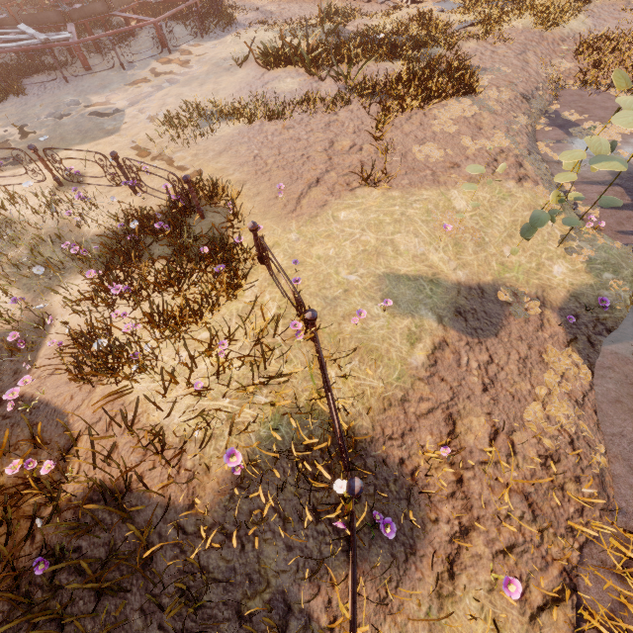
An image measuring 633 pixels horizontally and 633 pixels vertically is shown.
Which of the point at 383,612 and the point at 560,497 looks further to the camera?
the point at 560,497

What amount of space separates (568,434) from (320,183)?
6310mm

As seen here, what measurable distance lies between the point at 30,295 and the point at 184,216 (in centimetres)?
324

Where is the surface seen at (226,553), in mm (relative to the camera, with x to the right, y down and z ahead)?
(-882, 2308, 3084)

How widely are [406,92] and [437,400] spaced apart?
9016 mm

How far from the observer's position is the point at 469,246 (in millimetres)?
5977

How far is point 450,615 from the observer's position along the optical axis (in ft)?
9.96

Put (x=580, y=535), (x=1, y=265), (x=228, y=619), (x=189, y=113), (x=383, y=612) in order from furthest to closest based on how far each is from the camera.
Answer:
(x=189, y=113) → (x=1, y=265) → (x=580, y=535) → (x=383, y=612) → (x=228, y=619)

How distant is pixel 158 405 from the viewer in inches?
152

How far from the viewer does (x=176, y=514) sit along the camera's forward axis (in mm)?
3166

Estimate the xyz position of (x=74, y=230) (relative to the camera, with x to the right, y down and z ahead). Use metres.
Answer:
(-5.15, -1.82, 6.74)

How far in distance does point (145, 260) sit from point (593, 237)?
8.81 m

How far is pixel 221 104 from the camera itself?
9172mm

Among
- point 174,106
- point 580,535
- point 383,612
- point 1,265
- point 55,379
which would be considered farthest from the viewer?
point 174,106

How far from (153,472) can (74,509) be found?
92 cm

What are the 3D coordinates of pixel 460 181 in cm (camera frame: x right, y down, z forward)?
(316, -296, 695)

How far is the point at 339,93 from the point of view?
9352mm

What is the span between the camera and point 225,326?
4754 mm

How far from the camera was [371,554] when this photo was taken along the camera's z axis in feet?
11.6

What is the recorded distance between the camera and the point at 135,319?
525 centimetres

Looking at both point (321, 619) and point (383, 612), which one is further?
point (383, 612)

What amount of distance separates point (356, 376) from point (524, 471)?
2396 mm

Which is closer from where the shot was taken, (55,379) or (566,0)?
(55,379)
